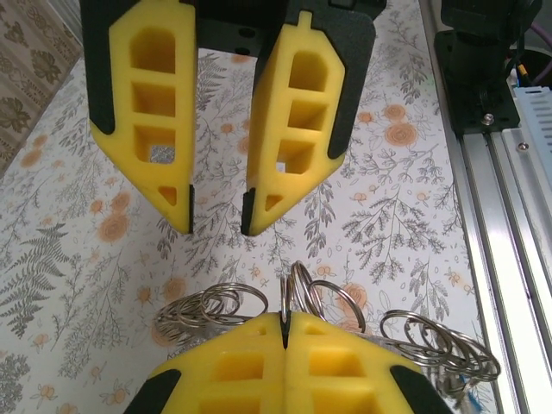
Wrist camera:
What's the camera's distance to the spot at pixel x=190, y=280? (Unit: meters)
Roughly 0.387 m from the viewpoint.
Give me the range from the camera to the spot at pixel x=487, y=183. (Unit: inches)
I'd say 14.5 in.
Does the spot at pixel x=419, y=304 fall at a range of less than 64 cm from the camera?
yes
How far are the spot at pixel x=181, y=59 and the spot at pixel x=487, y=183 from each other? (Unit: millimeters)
It comes to 382 mm.
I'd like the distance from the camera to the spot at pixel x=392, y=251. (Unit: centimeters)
It's 35.2 cm away.
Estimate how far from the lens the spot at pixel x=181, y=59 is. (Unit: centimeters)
The spot at pixel x=181, y=59 sits about 8.5 cm away.
